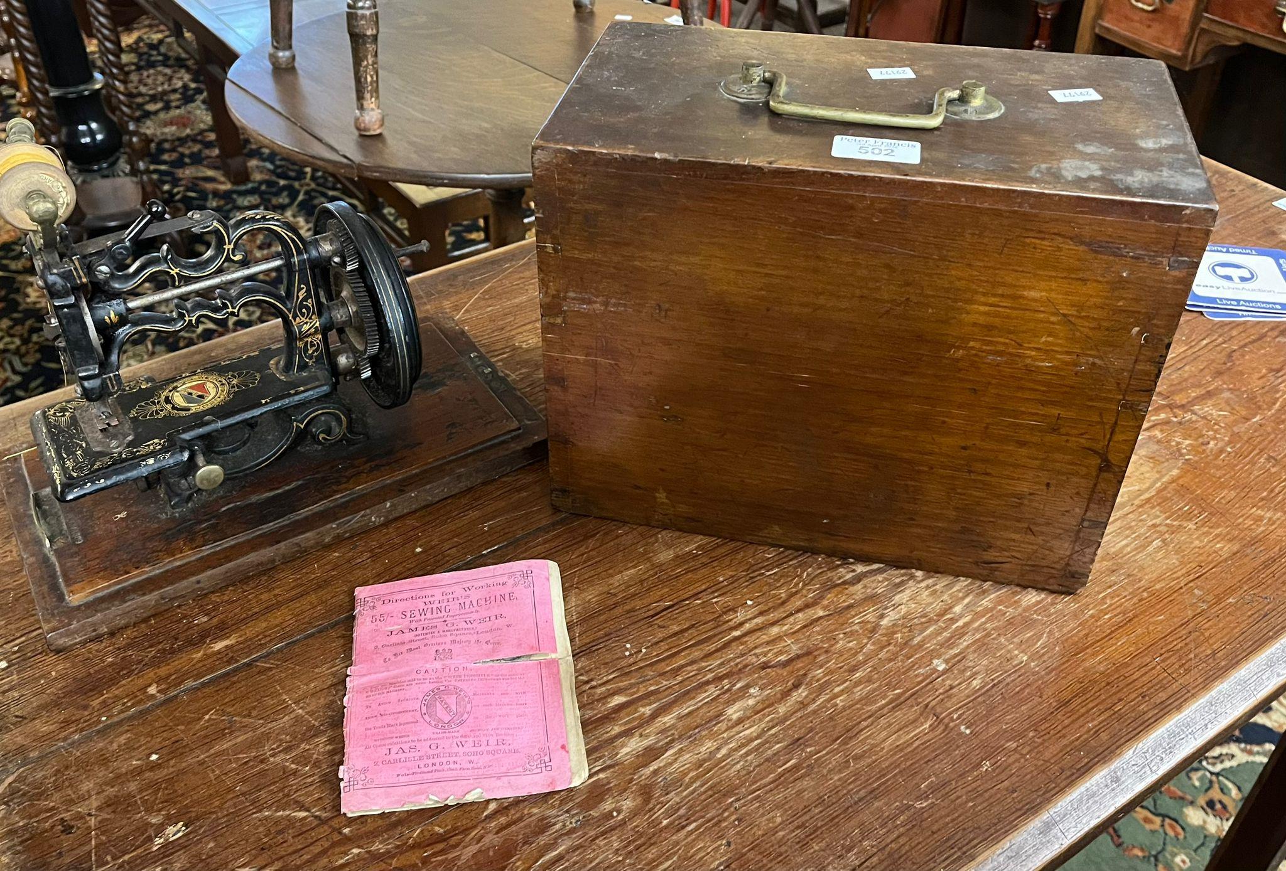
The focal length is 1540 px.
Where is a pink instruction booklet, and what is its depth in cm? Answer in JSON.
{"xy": [461, 691], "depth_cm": 73.9}
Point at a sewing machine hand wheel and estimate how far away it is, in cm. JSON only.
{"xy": [369, 307], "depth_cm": 80.8}
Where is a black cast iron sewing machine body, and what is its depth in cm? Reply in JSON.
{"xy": [228, 395], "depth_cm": 84.1}
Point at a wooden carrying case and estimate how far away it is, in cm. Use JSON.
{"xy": [862, 295], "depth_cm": 72.3}
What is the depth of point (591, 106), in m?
0.747
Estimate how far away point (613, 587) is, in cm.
80.2
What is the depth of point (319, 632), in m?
0.777
